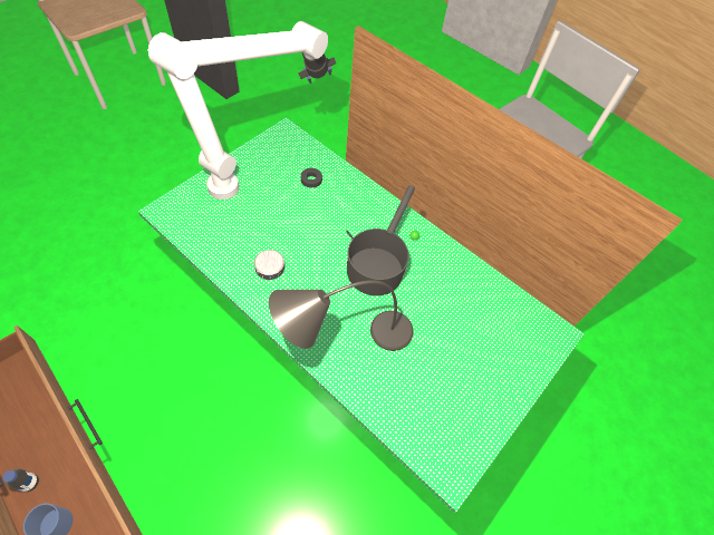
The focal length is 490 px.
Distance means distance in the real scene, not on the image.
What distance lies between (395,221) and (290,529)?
1.209 meters

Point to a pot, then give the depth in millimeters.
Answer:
(379, 255), 1460 millimeters

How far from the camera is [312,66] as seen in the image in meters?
1.503

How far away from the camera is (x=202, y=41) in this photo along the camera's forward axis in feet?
3.755

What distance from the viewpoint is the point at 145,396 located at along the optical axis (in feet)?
6.604

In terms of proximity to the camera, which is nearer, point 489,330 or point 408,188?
point 489,330

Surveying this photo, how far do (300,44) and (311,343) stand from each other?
0.826m

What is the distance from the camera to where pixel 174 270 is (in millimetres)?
2338

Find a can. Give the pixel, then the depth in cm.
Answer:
(269, 264), 138.0 cm

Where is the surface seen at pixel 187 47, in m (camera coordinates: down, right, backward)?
(-0.488, -0.374, -1.087)

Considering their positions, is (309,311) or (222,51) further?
(222,51)

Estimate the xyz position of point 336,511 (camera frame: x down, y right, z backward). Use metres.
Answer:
(0.911, -0.077, -1.837)

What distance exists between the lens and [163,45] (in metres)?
1.084

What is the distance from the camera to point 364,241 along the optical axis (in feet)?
4.699

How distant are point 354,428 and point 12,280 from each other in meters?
1.694

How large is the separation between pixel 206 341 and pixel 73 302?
0.644 m

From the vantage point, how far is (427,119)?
1.790 metres

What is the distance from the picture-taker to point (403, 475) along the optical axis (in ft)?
6.299

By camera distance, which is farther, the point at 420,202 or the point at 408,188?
the point at 420,202
